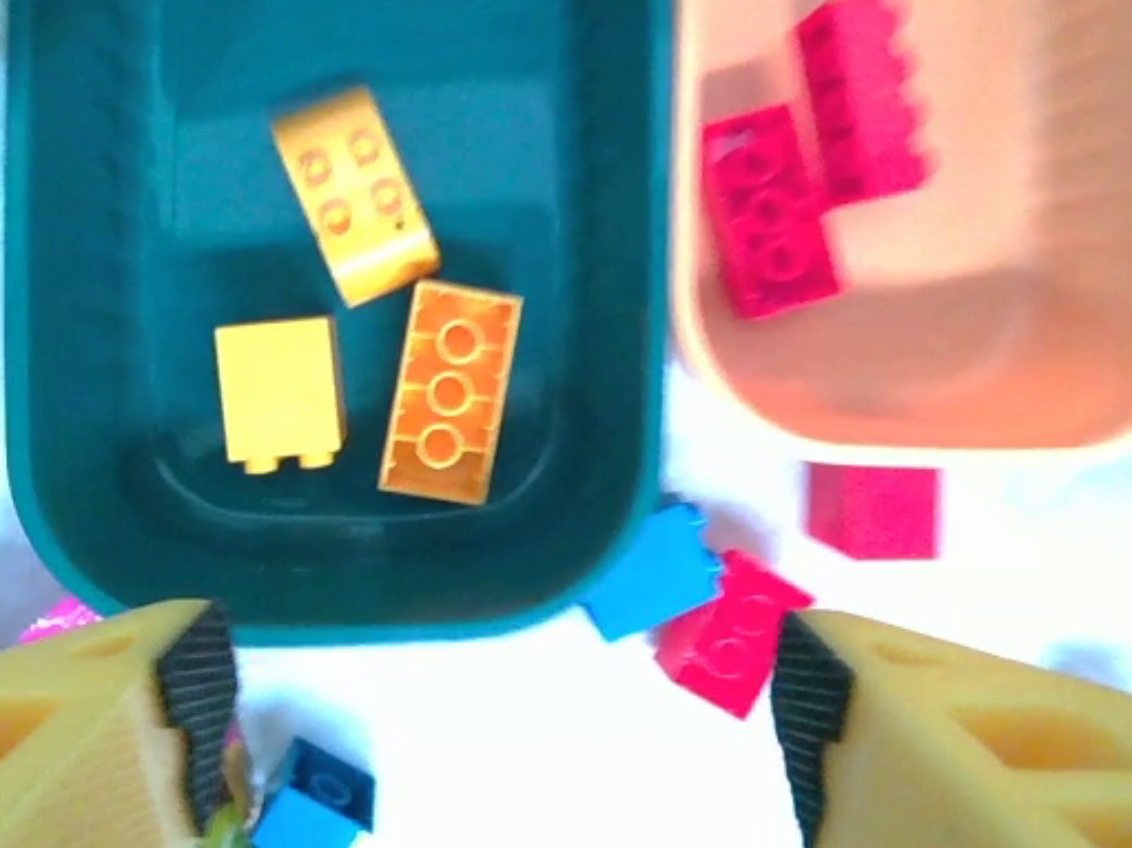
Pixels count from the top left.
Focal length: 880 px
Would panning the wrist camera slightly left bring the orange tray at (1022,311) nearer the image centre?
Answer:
no
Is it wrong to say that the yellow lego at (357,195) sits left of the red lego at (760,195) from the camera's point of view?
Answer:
no
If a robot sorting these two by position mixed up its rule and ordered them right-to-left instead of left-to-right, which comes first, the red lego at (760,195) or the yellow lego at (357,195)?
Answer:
the red lego
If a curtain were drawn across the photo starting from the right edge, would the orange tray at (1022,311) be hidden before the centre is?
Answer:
yes
